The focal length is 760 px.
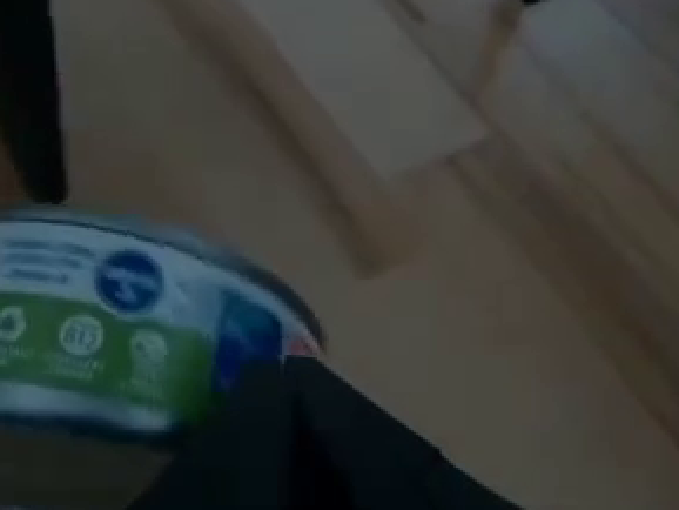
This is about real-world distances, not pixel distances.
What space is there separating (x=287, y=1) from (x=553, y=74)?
9.3 cm

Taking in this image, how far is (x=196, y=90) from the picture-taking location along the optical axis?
0.801ft

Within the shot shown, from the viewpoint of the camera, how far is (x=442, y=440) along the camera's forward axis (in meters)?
0.193

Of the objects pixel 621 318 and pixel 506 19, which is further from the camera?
pixel 506 19

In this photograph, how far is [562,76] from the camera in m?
0.267

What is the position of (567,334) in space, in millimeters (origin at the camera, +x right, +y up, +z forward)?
(59, -21, 214)

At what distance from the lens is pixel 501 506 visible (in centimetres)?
6.7

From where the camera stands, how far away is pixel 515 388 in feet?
0.667

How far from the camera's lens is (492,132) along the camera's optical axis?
0.820ft

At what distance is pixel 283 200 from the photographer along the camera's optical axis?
0.225 metres

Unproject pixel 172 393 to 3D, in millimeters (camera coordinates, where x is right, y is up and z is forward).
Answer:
(-24, -20, 106)

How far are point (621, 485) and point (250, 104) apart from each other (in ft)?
0.486

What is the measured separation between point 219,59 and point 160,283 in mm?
157

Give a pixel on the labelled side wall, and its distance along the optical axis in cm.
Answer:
(238,337), 11.4 cm

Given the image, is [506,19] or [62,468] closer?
[62,468]

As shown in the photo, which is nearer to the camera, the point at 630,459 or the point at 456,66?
the point at 630,459

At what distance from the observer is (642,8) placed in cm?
29.1

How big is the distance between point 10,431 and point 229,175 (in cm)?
13.6
